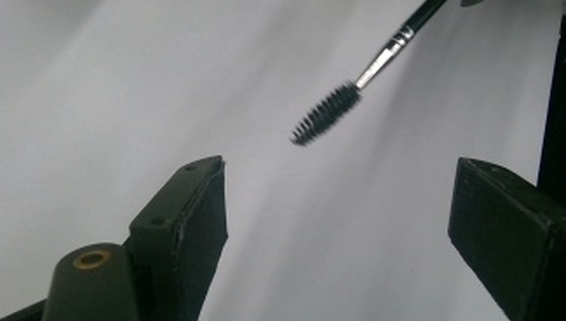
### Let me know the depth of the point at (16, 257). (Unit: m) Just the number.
0.158

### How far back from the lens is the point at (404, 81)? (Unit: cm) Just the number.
22.9

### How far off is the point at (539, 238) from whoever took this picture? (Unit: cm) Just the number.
6.8

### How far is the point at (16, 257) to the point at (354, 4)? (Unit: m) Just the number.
0.222

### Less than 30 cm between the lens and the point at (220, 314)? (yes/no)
Yes

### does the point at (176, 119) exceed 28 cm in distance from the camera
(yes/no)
No

